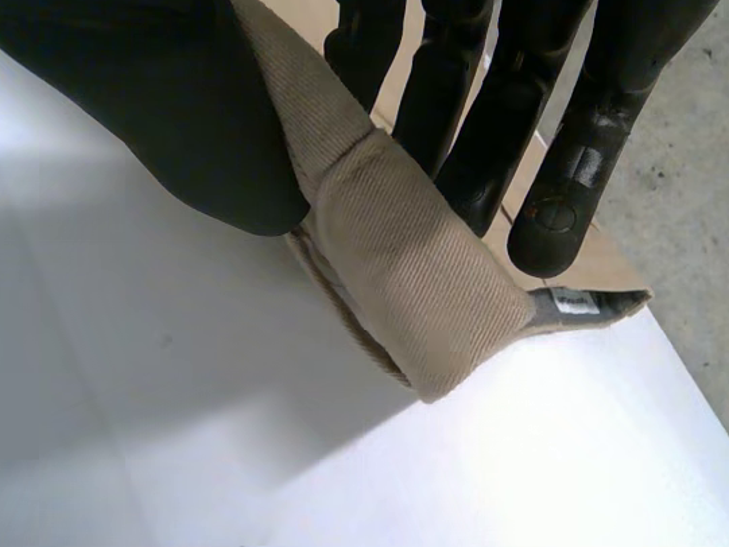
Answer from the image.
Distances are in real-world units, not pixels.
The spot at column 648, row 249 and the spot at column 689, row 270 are 1.7 in apart.
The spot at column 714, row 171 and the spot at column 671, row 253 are 3.5 in apart.
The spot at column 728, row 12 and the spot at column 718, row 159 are 5.3 in apart.
